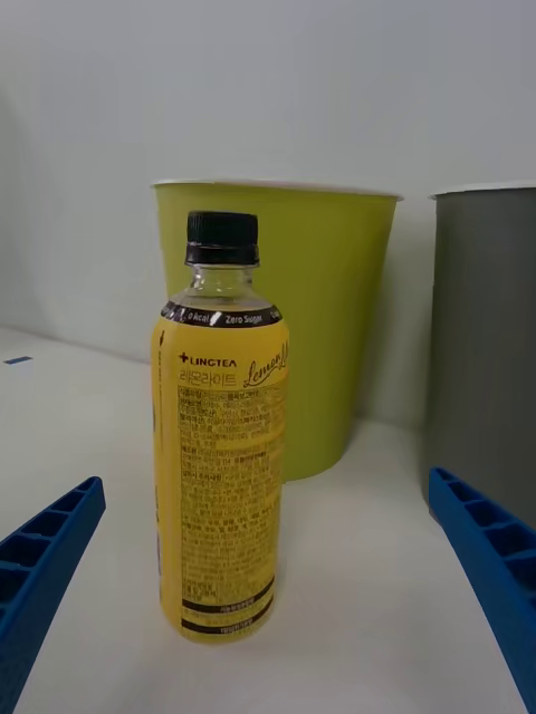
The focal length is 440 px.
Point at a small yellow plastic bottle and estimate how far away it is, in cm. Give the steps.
Pixel: (220, 447)
Edges: (153, 427), (285, 427)
Span in pixels = 285 - 153 = 132 px
Physical span ≈ 5.8 cm
Distance = focal length · physical span / span in pixels = 440 · 5.8 / 132 = 19.3 cm
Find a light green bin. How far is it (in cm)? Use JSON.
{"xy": [300, 324], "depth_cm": 31.3}
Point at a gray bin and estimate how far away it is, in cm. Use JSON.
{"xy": [486, 336], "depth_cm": 24.8}
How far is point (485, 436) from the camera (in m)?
0.26
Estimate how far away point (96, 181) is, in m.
0.59
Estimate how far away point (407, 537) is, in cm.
30.1
